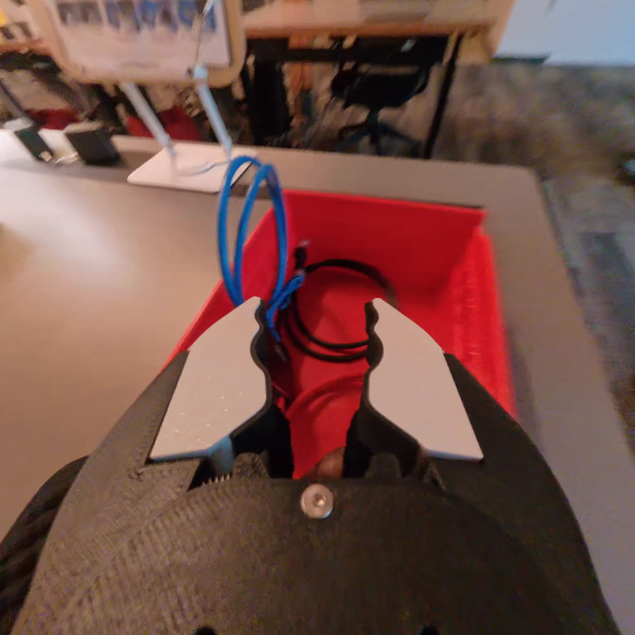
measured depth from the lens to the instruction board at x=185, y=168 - 541 millimeters.
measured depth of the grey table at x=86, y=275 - 384 millimeters.
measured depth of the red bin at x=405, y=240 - 294 millimeters.
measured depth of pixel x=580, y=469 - 221 millimeters.
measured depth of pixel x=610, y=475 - 217 millimeters.
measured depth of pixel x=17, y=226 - 462 millimeters.
